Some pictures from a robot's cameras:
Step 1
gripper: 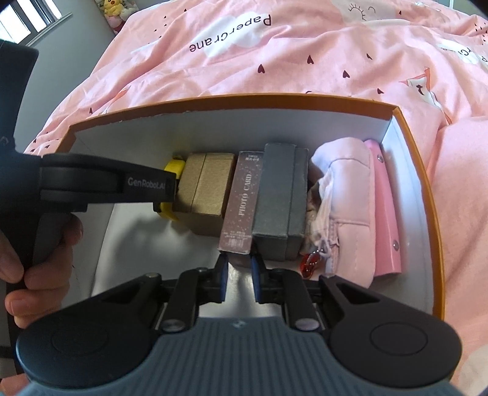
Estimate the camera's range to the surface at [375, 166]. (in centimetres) 14.0 cm
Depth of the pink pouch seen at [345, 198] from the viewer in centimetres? 12.9 cm
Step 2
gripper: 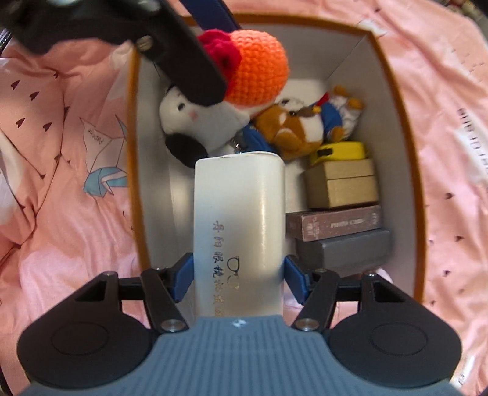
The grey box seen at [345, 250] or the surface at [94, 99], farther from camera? The surface at [94, 99]
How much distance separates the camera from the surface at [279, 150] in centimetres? 21.0 cm
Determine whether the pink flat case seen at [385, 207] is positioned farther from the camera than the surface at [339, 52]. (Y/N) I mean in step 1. N
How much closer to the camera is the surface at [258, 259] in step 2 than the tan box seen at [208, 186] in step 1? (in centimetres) 6.5 cm
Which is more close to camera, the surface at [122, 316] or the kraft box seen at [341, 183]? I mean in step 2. The surface at [122, 316]
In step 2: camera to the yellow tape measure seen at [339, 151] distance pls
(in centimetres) 20.2 cm
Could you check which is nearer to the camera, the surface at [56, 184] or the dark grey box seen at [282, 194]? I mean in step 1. The surface at [56, 184]
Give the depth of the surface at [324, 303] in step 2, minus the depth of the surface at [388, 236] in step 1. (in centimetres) -5.6 cm
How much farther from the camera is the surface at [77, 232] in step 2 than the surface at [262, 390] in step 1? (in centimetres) 19.3 cm
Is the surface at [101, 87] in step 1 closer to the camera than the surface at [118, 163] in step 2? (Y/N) N
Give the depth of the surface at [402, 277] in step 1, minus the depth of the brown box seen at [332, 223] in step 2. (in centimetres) -7.9 cm
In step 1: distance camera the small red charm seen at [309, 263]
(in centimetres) 16.7 cm
